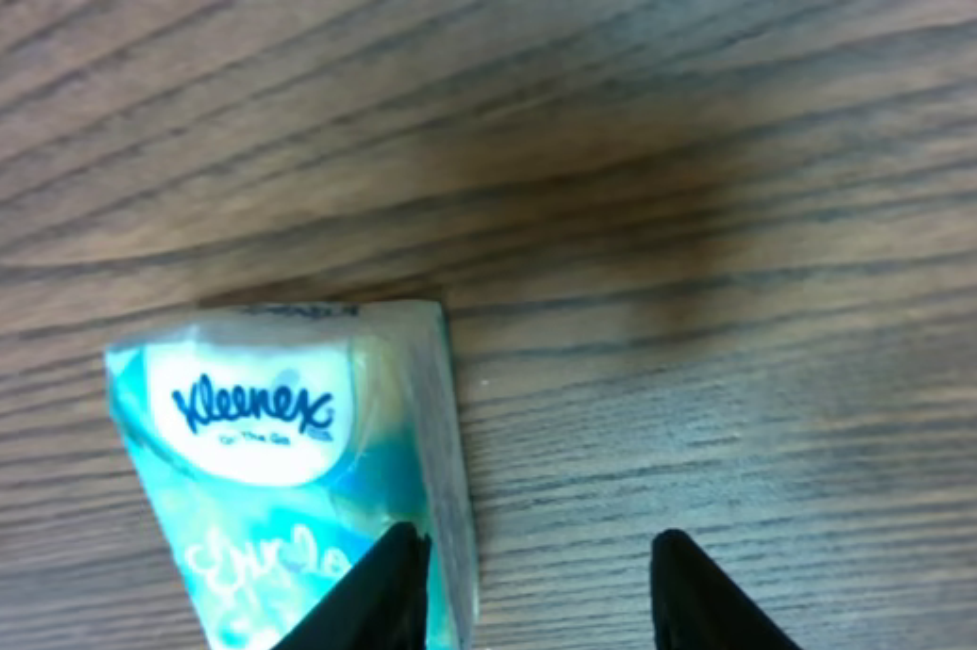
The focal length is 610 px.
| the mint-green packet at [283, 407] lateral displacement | Left by 4.2 cm |
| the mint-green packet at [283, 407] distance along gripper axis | 0.9 cm |
